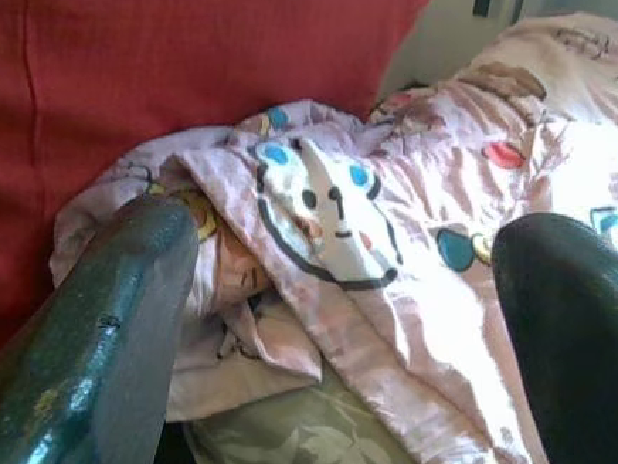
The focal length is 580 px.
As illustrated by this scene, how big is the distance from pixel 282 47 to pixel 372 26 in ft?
0.600

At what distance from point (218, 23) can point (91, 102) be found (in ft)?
0.519

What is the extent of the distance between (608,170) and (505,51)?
21.84 inches

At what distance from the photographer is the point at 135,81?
0.570 m

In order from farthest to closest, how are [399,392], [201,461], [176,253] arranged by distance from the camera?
[201,461] > [399,392] > [176,253]

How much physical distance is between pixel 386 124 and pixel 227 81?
0.365 metres

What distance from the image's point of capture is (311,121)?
873 mm

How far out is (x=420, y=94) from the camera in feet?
3.612

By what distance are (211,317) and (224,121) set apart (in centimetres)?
29.3

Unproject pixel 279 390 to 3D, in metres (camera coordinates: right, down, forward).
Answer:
(-0.027, 0.146, 0.537)

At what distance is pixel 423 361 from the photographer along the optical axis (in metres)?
0.525

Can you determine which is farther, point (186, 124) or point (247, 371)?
point (186, 124)

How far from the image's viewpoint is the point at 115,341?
0.063m

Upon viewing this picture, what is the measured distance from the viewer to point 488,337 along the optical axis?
22.26 inches

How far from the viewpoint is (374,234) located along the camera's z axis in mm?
596

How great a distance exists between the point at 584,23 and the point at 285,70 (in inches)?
35.53

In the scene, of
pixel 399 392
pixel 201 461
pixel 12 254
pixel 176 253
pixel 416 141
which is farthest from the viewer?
pixel 416 141

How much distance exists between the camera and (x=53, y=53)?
0.466 meters

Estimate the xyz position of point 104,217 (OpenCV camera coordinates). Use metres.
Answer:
(-0.219, -0.015, 0.612)

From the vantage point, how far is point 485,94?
1.017 m

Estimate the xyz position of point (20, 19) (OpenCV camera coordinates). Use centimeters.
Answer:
(-21.8, -16.0, 42.3)

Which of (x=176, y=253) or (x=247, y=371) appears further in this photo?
(x=247, y=371)

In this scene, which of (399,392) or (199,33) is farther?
(199,33)
